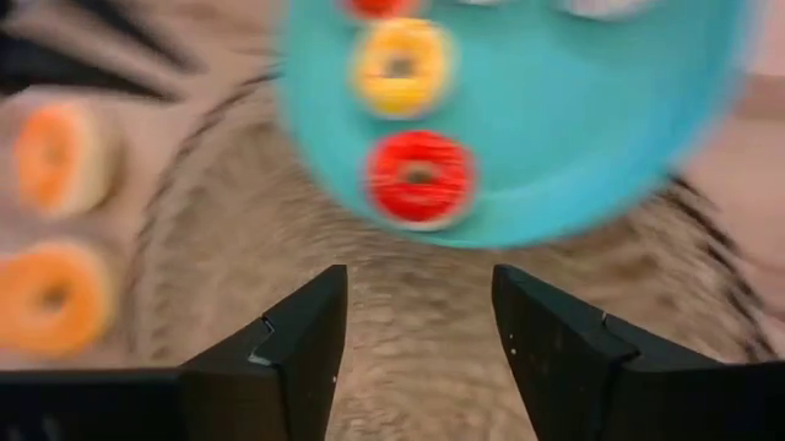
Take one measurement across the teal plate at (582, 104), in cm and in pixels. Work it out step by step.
Real size ≈ 17.9 cm
Opposite edges: (286, 123), (707, 123)
Apparent size = 707 - 286 = 421 px
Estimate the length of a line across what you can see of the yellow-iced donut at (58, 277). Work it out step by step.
Real size ≈ 8.0 cm
Opposite edges: (60, 240), (60, 355)
Apparent size = 355 - 240 = 115 px
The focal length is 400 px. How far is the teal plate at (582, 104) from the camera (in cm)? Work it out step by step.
Distance from the camera = focal length × real size / apparent size = 400 × 17.9 / 421 = 17.0 cm
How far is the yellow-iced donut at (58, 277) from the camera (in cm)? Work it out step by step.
Distance from the camera = focal length × real size / apparent size = 400 × 8.0 / 115 = 27.8 cm
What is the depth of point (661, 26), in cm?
16.3
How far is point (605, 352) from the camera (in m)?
0.062
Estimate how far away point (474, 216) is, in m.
0.181
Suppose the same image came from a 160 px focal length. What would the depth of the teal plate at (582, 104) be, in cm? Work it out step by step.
Distance from the camera = focal length × real size / apparent size = 160 × 17.9 / 421 = 6.8 cm
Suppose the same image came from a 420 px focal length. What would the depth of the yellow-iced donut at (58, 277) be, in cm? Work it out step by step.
Distance from the camera = focal length × real size / apparent size = 420 × 8.0 / 115 = 29.2 cm
